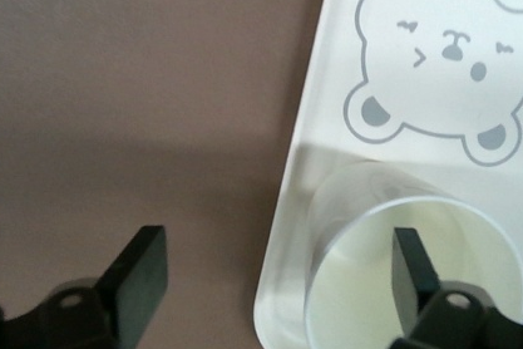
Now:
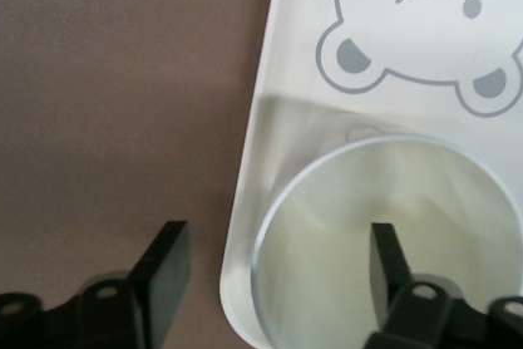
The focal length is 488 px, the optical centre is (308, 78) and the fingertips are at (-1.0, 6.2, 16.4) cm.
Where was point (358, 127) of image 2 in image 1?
[378, 174]
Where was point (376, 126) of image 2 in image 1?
[394, 172]
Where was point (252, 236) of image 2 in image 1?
[282, 267]
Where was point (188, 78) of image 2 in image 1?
[233, 127]
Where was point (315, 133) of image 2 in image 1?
[341, 178]
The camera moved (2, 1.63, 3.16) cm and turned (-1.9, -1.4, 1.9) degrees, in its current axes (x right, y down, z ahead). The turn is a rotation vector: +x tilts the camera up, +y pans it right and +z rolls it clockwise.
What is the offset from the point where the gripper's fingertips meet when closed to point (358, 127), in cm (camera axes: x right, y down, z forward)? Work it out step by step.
Same point in image 1: (378, 174)
Lens distortion: small
Corrected for the turn = (378, 174) rotated by (1.9, 1.4, -1.9) degrees = (393, 155)
Disparity in x = 393 - 358 = 35 px
Pixels from centre = 393 - 308 = 85 px
Depth = (focal length · move right - pixels from centre · move ahead) / disparity = (488 · 2 - 85 · 3.16) / 35 = (976 - 268.6) / 35 = 707.4 / 35 = 20.2 cm
Right of the camera = (x - centre x) · depth / focal length = (358 - 308) · 20.2 / 488 = 2.1 cm
Down from the camera = (y - centre y) · depth / focal length = (127 - 78) · 20.2 / 488 = 2.0 cm
Offset = (right, down, depth) - fingertips = (2.1, 2.0, 20.2) - (-1.0, 6.2, 16.4) = (3.1, -4.2, 3.8) cm
Between the fingers? no
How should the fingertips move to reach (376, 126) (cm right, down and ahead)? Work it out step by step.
Same point in image 1: (394, 172)
Lens distortion: small
Corrected for the turn = (394, 172) rotated by (1.9, 1.4, -1.9) degrees = (409, 153)
Disparity in x = 409 - 376 = 33 px
Pixels from centre = 409 - 308 = 101 px
Depth = (focal length · move right - pixels from centre · move ahead) / disparity = (488 · 2 - 101 · 3.16) / 33 = (976 - 319.16) / 33 = 656.84 / 33 = 19.9 cm
Right of the camera = (x - centre x) · depth / focal length = (376 - 308) · 19.9 / 488 = 2.8 cm
Down from the camera = (y - centre y) · depth / focal length = (126 - 78) · 19.9 / 488 = 2.0 cm
Offset = (right, down, depth) - fingertips = (2.8, 2.0, 19.9) - (-1.0, 6.2, 16.4) = (3.8, -4.2, 3.5) cm
Between the fingers? no
